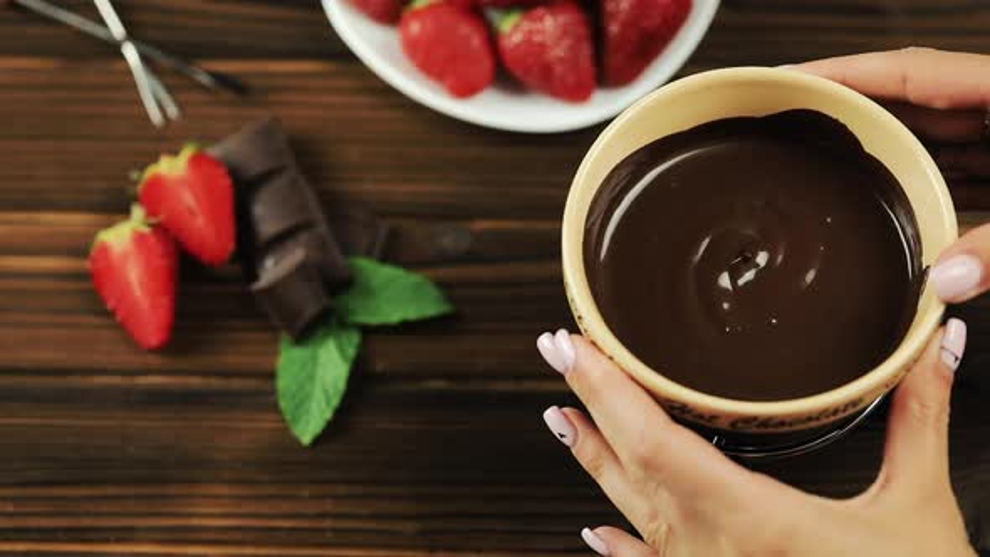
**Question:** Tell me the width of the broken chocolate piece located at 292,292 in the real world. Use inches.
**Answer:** 1.1 inches or so.

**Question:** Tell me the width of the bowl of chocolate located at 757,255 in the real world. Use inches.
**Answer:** 4.2 inches or so.

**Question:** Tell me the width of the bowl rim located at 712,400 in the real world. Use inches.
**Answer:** 4.1 inches or so.

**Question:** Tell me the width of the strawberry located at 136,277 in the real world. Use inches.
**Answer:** 1.2 inches or so.

